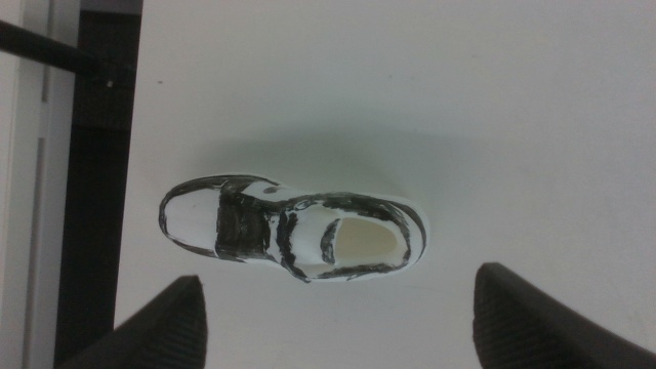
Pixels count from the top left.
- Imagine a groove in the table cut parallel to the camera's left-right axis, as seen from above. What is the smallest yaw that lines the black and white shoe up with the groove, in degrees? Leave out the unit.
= 6
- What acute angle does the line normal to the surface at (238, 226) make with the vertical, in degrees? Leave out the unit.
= 22
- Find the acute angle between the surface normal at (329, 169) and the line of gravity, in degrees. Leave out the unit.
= 0
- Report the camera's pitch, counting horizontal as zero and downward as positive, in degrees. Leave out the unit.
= 83
